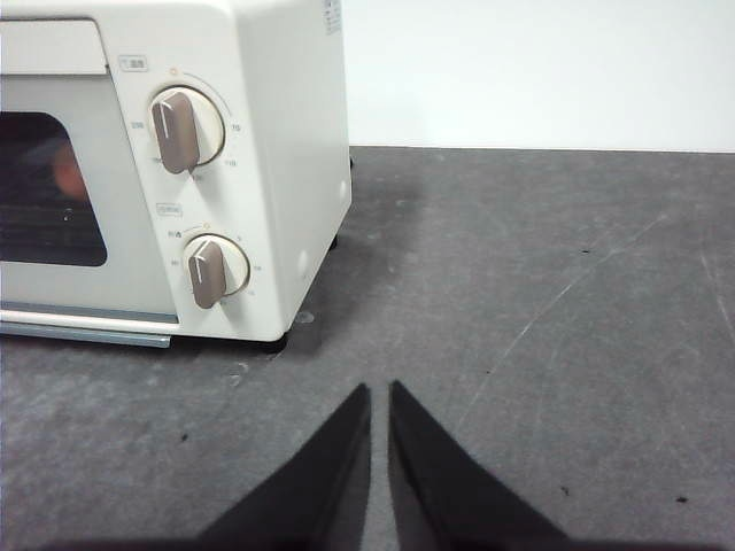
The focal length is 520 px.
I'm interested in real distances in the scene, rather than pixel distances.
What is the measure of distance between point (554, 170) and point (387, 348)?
38.7 cm

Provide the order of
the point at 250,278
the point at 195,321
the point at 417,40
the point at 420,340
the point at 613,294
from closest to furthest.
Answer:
the point at 250,278 → the point at 195,321 → the point at 420,340 → the point at 613,294 → the point at 417,40

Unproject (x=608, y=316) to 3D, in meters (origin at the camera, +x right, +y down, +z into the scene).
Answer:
(0.162, 0.030, 0.364)

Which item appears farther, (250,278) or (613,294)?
(613,294)

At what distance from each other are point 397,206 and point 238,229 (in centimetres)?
29.1

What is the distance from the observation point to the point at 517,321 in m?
0.361

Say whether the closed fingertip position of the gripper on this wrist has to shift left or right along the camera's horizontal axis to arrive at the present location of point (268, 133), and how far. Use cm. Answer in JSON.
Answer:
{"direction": "left", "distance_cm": 5.4}

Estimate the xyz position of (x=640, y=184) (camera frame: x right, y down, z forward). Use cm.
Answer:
(29.0, -9.9, 57.3)

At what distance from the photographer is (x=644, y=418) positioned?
28.3cm

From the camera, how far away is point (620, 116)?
0.650 meters

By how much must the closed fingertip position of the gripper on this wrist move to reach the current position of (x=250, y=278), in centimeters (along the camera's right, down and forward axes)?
(-6.9, -2.7, 15.7)

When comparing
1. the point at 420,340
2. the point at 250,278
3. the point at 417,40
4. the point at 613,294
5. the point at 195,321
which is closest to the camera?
the point at 250,278

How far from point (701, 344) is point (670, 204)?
23.9 cm

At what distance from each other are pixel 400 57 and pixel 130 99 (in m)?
0.472

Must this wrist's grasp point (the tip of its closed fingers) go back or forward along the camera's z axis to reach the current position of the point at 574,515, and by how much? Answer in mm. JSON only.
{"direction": "forward", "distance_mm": 111}

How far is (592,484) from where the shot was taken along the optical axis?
24.9 centimetres

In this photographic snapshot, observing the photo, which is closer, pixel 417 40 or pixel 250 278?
pixel 250 278

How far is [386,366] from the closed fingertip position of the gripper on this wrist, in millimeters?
202

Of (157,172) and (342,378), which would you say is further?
(342,378)

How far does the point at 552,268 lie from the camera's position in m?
0.423

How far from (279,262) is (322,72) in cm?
14.0

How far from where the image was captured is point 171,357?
13.15 inches

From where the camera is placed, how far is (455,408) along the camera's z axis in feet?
0.958

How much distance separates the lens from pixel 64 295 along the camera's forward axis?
1.029ft

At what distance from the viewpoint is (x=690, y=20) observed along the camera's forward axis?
1.913ft

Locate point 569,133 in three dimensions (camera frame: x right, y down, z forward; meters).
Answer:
(0.248, -0.181, 0.670)

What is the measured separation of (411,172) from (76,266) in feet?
1.323
